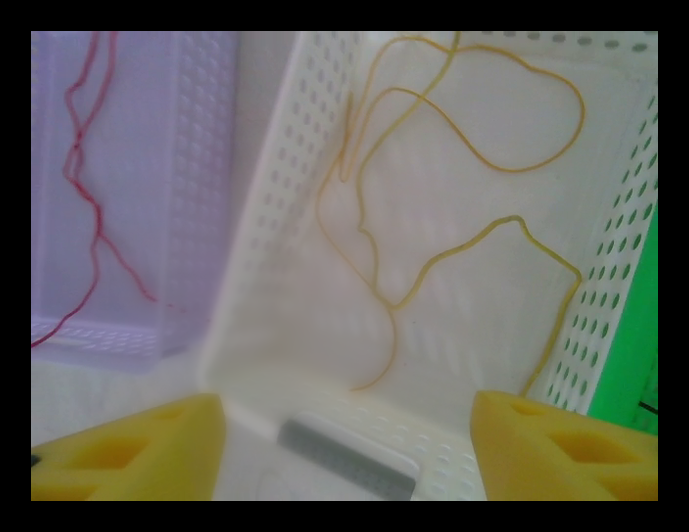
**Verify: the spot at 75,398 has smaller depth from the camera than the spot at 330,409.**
no

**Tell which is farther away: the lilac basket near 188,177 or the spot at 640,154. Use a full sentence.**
Looking at the lilac basket near 188,177 and the spot at 640,154, the one further back is the lilac basket near 188,177.

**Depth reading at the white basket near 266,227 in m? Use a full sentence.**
The white basket near 266,227 appears at a camera distance of 0.256 m.

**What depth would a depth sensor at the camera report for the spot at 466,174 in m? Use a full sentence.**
The spot at 466,174 has a depth from the camera of 0.269 m.

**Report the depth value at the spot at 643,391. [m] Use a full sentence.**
In this image, the depth of the spot at 643,391 is roughly 0.156 m.

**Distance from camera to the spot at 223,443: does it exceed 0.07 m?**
yes

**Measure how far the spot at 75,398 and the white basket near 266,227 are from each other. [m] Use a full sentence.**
The estimated distance from the white basket near 266,227 to the spot at 75,398 is 0.299 m.

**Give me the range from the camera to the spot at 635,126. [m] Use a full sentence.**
The spot at 635,126 appears at a camera distance of 0.228 m.

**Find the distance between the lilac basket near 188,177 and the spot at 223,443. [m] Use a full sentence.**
The segment joining the lilac basket near 188,177 and the spot at 223,443 has a length of 0.229 m.

